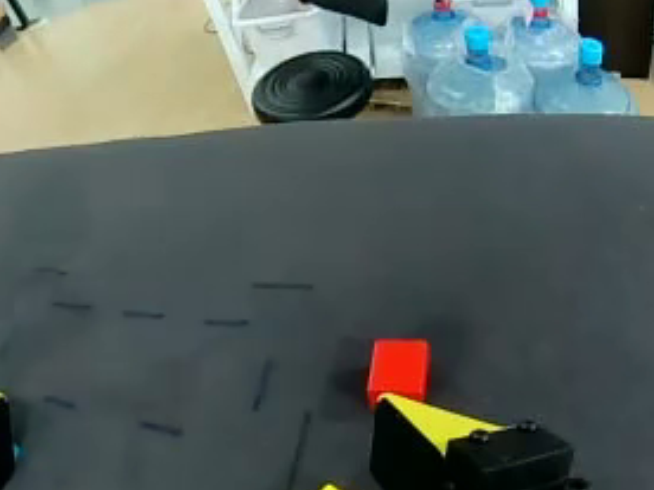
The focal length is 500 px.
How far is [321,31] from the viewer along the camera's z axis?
1468 mm

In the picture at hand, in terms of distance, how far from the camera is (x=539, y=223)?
33.3cm

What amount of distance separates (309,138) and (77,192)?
248mm

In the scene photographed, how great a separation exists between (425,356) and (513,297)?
8.2 centimetres

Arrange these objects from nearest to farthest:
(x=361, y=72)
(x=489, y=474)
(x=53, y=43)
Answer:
(x=489, y=474), (x=361, y=72), (x=53, y=43)

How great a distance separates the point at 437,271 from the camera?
32.8 centimetres

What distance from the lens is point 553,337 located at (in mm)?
278

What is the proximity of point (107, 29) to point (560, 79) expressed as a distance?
284.4 centimetres

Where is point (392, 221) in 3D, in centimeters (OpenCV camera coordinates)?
(4.8, -1.7, 36.2)

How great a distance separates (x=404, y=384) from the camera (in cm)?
25.2

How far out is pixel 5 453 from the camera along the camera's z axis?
0.088 m

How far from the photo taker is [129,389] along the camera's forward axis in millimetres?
312

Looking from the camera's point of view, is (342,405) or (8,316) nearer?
(342,405)

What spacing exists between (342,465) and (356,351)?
7.1 centimetres

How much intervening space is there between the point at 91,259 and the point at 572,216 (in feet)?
1.280

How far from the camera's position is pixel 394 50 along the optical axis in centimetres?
141.5

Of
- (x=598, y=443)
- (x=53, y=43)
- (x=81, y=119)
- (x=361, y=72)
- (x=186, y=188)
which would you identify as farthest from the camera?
(x=53, y=43)

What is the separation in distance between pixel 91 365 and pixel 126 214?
158 mm

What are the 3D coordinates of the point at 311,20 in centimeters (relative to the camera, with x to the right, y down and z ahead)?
(-2.3, -68.7, 143.5)

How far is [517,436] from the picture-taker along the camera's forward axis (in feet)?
0.271

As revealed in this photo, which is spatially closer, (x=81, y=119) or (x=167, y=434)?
(x=167, y=434)

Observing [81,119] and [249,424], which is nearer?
[249,424]

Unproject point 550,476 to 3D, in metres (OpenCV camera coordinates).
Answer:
(0.040, 0.039, 0.073)
